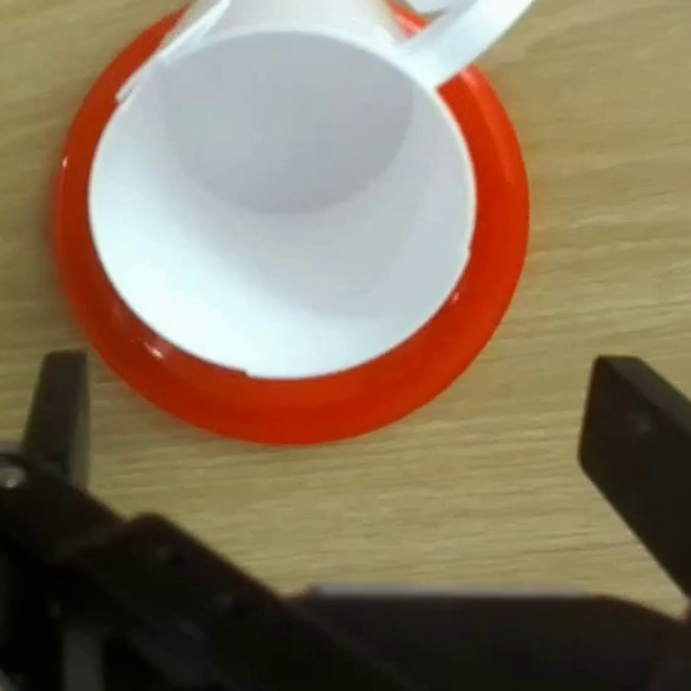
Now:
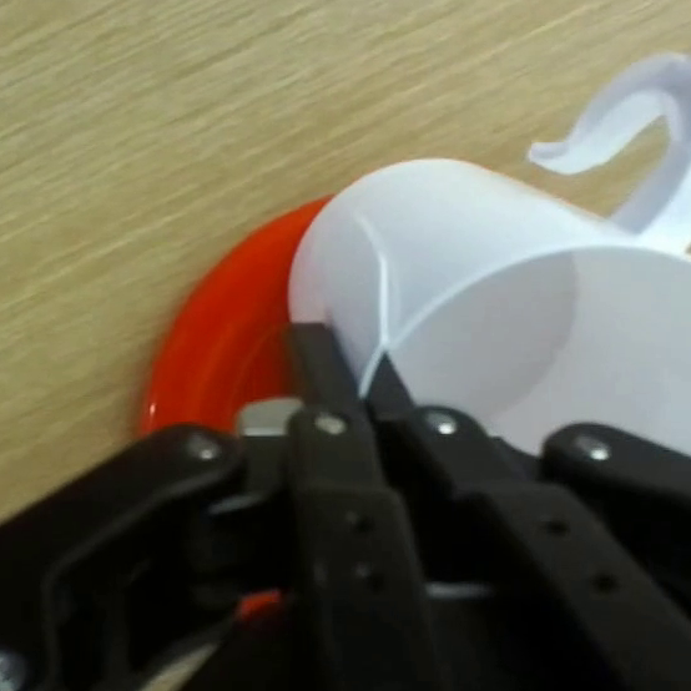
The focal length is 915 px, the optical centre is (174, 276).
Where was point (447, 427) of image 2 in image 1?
on the gripper
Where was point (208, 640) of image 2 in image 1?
on the gripper
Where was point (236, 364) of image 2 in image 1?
hidden
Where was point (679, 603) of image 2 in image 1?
on the gripper
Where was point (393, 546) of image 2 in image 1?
on the gripper
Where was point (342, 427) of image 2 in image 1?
on the gripper
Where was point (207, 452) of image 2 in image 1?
on the gripper
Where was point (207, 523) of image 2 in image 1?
on the gripper
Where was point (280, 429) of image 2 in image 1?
on the gripper
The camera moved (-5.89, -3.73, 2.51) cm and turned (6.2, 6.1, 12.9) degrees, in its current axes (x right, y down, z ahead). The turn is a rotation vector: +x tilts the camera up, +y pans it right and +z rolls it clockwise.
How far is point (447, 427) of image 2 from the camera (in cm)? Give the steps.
Same point in image 1: it moves with the camera, so can't triangulate
Depth by eye ≈ 12.8 cm
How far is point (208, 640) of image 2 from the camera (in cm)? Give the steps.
Same point in image 1: it moves with the camera, so can't triangulate
Depth by eye ≈ 11.9 cm
